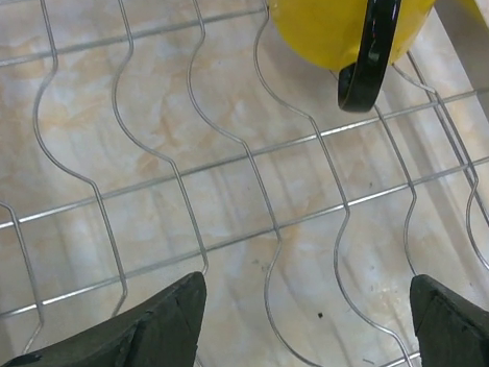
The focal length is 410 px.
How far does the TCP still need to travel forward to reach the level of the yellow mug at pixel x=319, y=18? 4.9 inches.
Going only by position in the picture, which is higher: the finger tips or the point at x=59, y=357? The finger tips.
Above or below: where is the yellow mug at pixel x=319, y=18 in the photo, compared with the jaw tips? Above.
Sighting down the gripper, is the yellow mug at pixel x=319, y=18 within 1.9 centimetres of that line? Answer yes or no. No.
